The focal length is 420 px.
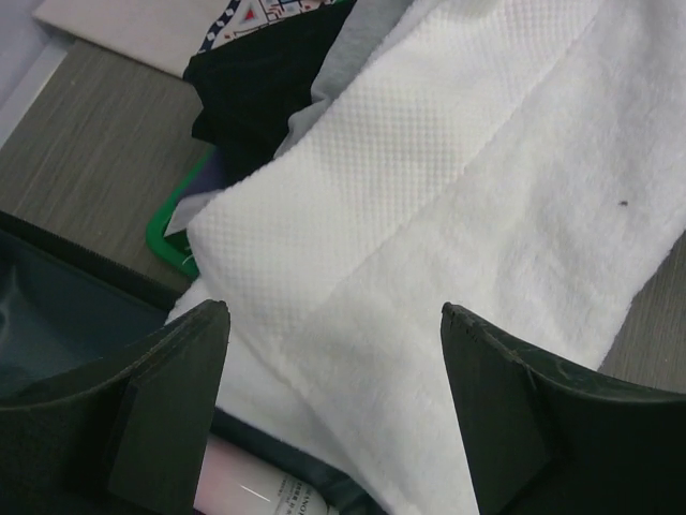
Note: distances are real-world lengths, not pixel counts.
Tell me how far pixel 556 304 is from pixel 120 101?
0.385 metres

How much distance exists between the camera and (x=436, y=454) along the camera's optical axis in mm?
184

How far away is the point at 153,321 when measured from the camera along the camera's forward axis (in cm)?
23.5

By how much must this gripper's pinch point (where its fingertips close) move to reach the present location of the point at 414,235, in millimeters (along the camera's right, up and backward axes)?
(38, 30, -57)

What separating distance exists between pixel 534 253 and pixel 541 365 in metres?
0.145

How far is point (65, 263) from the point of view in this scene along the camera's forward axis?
219 mm

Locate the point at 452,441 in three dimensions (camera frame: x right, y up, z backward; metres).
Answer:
(0.048, -0.081, -0.186)

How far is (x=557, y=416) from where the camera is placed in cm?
7.1

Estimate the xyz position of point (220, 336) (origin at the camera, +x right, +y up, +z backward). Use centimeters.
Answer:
(-4.1, -2.5, -13.8)

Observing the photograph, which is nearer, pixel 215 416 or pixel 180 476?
pixel 180 476

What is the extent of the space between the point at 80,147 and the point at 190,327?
1.077 feet

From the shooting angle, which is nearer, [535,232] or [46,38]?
[535,232]

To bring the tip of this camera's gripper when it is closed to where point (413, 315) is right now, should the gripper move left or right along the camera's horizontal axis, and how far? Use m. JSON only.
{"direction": "right", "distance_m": 0.036}

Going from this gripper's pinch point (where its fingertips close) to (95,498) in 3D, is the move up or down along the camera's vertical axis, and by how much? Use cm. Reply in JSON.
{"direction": "down", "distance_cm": 2.2}

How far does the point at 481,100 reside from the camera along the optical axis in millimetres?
219

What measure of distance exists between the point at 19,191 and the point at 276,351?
305mm

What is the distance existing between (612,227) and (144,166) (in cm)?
35.0

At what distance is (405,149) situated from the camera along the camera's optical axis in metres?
0.209

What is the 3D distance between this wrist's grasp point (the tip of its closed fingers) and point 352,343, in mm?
46

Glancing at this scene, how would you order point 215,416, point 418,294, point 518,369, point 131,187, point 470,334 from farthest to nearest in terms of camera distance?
point 131,187
point 215,416
point 418,294
point 470,334
point 518,369

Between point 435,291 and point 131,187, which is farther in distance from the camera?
point 131,187

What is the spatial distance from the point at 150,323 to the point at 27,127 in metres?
0.253

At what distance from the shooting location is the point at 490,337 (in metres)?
0.107

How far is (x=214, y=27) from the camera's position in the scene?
1.293 ft

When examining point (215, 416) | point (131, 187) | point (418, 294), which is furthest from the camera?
point (131, 187)

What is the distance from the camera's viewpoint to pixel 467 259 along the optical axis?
21.0 cm

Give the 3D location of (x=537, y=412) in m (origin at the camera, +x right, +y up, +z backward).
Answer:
(0.036, -0.028, -0.078)
